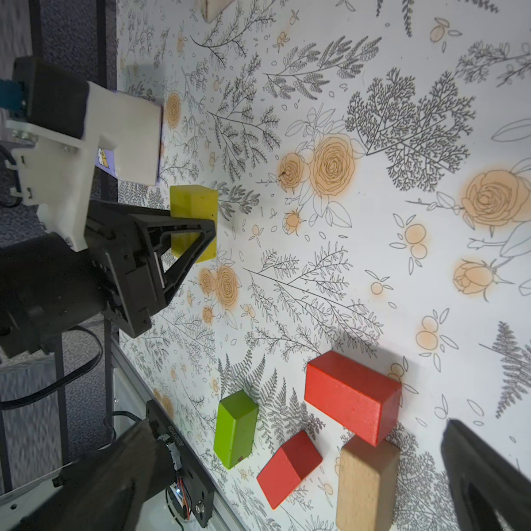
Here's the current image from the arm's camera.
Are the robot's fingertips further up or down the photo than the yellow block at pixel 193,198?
Down

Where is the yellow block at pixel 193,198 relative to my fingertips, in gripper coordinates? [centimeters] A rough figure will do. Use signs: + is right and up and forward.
-8, 3, 18

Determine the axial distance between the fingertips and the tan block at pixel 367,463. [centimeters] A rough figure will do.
6

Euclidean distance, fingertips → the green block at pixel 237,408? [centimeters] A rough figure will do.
23

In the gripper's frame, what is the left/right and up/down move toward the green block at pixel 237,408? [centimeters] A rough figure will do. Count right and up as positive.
-6, -17

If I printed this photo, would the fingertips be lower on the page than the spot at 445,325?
Yes

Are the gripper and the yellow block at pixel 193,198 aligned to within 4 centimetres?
No

